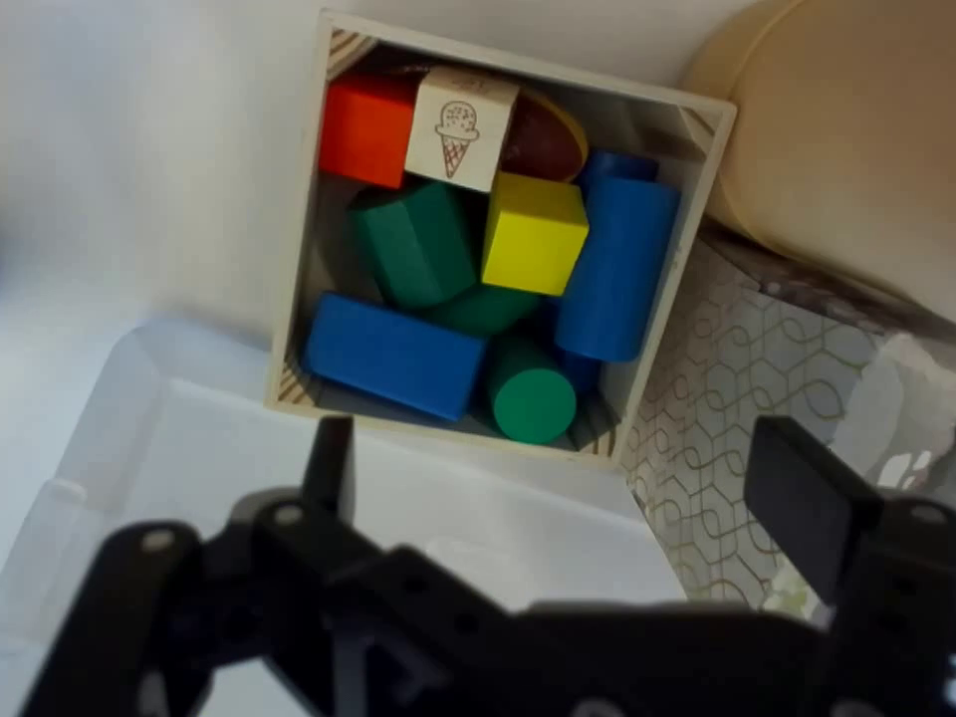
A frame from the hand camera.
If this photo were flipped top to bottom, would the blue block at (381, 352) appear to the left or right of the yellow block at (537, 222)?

left

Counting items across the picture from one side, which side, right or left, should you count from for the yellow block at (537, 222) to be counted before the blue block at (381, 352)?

right

